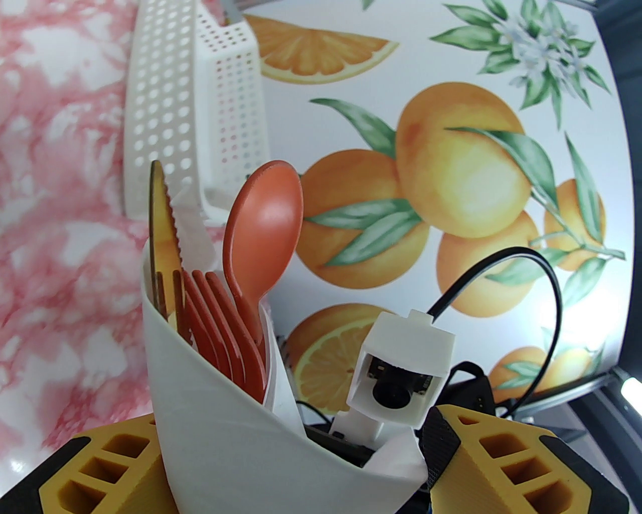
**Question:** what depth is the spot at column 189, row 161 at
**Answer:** roughly 232 millimetres

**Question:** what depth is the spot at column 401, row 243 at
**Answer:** roughly 635 millimetres

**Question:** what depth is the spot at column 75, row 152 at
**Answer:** roughly 192 millimetres

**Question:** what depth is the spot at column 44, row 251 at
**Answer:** roughly 162 millimetres

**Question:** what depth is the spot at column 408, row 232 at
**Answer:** roughly 628 millimetres

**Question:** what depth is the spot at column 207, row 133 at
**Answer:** roughly 424 millimetres

